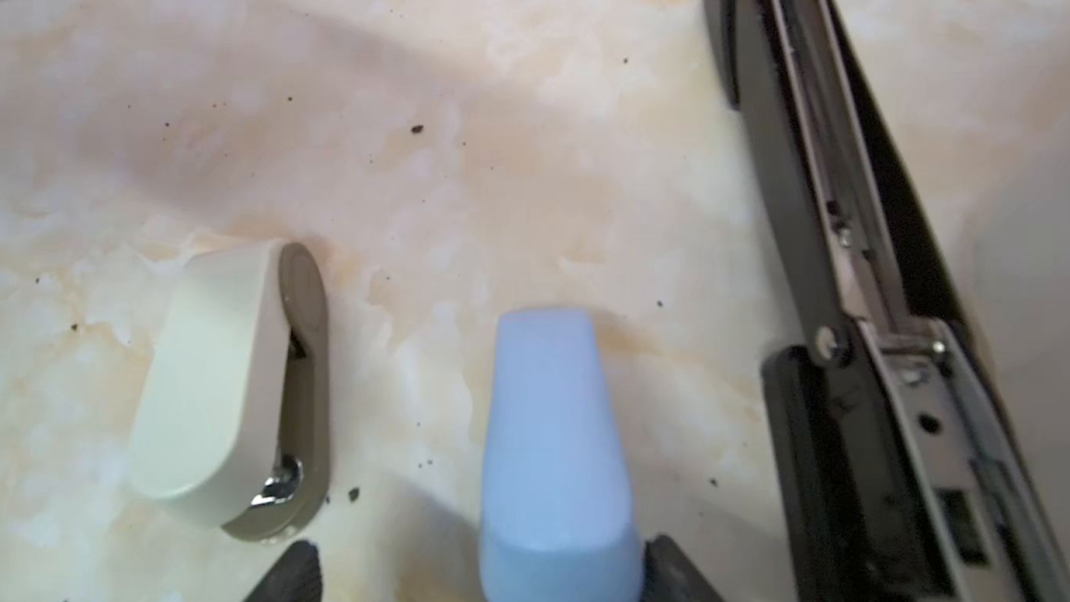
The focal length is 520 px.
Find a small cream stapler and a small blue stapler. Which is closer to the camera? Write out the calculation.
Small cream stapler: pixel (234, 383), depth ~ 10.1 cm
Small blue stapler: pixel (555, 488), depth ~ 8.0 cm
Comparison: 8.0 < 10.1
Answer: small blue stapler
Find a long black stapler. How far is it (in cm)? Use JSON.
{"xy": [848, 222], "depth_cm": 11.0}
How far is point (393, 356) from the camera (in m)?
0.140
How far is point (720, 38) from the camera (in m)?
0.165
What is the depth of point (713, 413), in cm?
12.3
